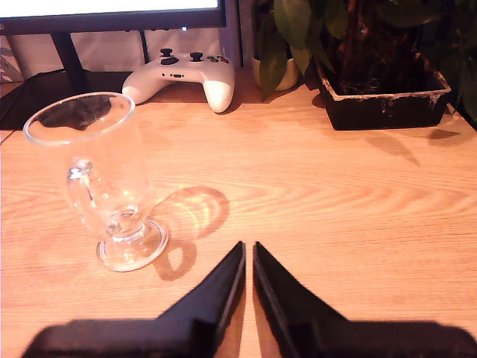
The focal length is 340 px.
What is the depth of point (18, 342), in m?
0.214
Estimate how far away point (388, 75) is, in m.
0.408
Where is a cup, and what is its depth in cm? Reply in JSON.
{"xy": [115, 186], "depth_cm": 20.7}
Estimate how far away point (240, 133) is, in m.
0.398
